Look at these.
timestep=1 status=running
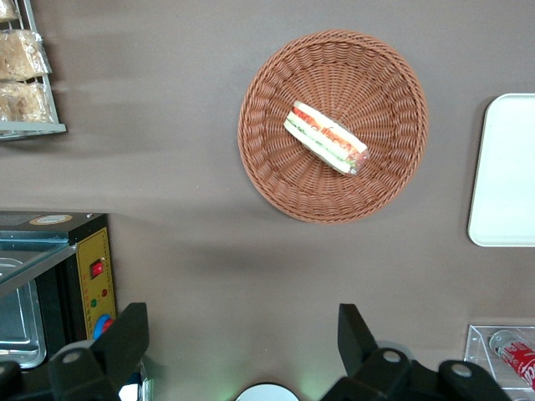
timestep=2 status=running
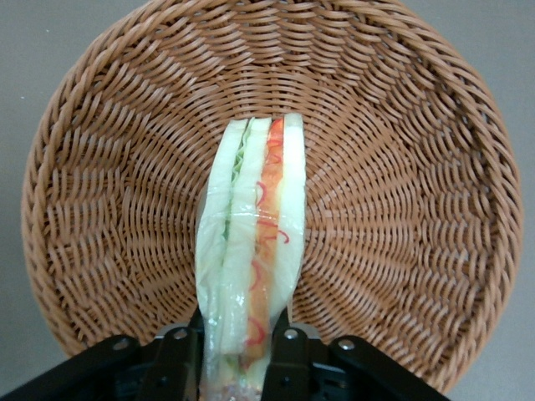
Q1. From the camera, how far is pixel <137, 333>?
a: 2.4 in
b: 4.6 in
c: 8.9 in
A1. c

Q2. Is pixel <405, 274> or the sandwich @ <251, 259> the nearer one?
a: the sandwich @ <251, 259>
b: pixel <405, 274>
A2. a

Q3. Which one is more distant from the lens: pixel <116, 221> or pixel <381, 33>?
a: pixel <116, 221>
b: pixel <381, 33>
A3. a

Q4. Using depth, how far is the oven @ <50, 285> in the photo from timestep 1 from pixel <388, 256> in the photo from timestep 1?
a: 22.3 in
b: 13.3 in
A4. a

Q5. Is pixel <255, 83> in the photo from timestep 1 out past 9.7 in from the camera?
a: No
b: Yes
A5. b

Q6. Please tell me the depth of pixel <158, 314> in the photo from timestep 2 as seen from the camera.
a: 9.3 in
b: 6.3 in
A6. a

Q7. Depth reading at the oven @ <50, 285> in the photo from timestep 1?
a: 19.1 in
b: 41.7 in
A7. a

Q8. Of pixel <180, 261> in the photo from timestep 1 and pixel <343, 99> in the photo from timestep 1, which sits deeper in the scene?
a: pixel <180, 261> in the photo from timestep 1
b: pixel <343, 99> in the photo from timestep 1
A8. a

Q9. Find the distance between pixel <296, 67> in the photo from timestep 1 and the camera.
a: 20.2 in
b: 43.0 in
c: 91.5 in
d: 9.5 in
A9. a

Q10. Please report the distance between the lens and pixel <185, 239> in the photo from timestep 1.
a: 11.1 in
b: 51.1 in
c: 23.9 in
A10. c

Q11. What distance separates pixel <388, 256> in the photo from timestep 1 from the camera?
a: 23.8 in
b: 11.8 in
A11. a

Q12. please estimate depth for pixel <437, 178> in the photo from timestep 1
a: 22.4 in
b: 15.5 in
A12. a

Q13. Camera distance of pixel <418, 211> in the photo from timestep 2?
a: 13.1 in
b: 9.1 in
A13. b

